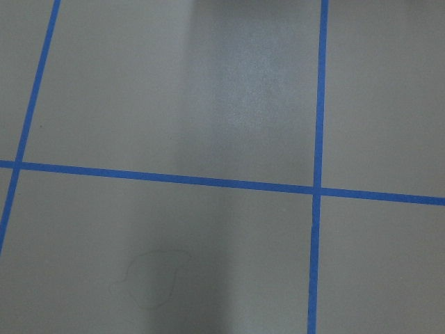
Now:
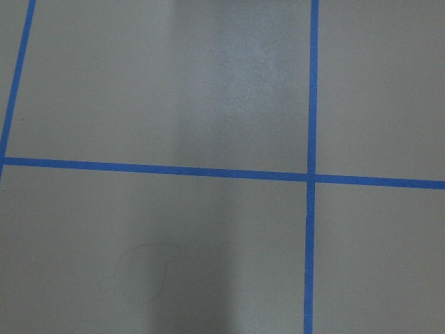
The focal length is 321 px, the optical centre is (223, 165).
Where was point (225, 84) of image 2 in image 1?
[236, 99]
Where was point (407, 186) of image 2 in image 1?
[409, 202]
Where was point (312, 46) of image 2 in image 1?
[320, 66]
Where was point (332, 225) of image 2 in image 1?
[335, 237]
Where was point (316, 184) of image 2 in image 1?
[322, 197]
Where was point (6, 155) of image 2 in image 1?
[23, 160]
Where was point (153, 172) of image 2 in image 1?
[165, 181]
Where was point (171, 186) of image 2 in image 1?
[182, 194]
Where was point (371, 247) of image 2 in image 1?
[373, 259]
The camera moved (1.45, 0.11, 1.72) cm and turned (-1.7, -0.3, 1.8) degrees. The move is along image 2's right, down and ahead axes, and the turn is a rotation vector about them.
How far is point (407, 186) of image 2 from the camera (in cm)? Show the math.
Match in image 1: (409, 202)
Lens distortion: small
With the camera's turn undone = (409, 202) rotated by (1.7, 0.3, -1.8) degrees = (412, 187)
Shift in x = 412 - 407 = 5 px, too small to triangulate
Depth by eye: about 38.6 cm
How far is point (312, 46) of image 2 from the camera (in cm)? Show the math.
Match in image 1: (320, 66)
Lens distortion: small
With the camera's turn undone = (320, 66) rotated by (1.7, 0.3, -1.8) degrees = (319, 52)
Shift in x = 319 - 312 = 7 px, too small to triangulate
Depth by eye: about 42.4 cm
